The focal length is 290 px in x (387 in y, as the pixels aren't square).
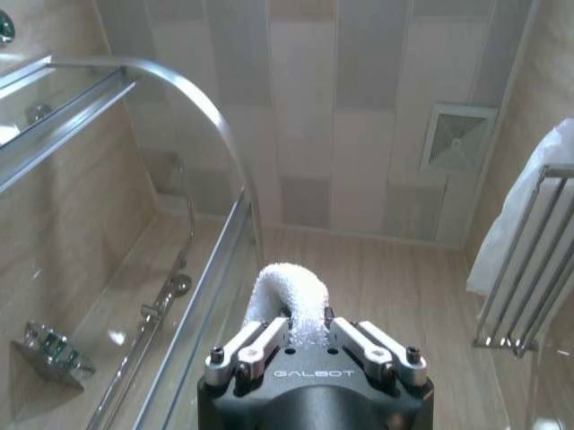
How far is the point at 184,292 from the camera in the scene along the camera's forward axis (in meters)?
1.587

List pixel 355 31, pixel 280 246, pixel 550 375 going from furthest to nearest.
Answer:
pixel 280 246
pixel 355 31
pixel 550 375

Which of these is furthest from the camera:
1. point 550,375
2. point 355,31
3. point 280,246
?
point 280,246

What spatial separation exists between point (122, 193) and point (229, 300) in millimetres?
989

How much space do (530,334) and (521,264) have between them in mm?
220

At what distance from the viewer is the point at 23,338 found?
121.3 centimetres

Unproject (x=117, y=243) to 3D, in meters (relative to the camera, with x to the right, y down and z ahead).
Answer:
(-1.018, 0.113, 1.723)

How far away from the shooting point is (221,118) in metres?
1.233

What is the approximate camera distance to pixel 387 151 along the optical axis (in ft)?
5.039

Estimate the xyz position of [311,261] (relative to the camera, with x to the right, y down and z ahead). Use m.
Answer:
(0.126, 0.188, 1.705)

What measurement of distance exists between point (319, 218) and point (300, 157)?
0.329 m

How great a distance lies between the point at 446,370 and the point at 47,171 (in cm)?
189.4

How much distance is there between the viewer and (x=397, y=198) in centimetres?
164.2

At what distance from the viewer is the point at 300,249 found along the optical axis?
177.8cm

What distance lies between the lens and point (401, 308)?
58.34 inches

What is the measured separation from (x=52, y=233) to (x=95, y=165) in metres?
0.345

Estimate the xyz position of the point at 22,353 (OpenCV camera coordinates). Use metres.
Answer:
(-1.115, 0.426, 1.215)

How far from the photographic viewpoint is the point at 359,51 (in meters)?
1.351

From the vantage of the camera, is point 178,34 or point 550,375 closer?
point 550,375

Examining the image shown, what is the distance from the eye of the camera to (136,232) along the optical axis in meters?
1.871

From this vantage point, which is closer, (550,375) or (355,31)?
(550,375)

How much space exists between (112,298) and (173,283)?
0.340m
